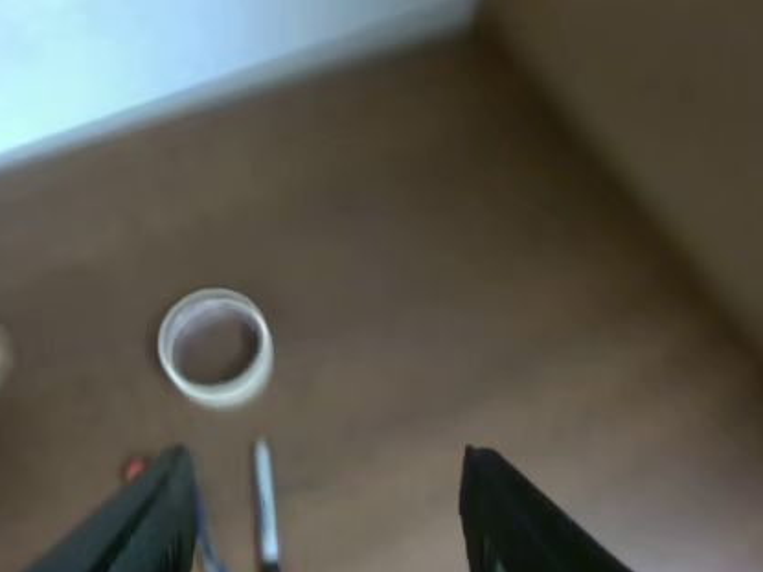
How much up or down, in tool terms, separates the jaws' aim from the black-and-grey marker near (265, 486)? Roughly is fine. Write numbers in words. down: twenty-eight centimetres
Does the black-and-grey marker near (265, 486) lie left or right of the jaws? left
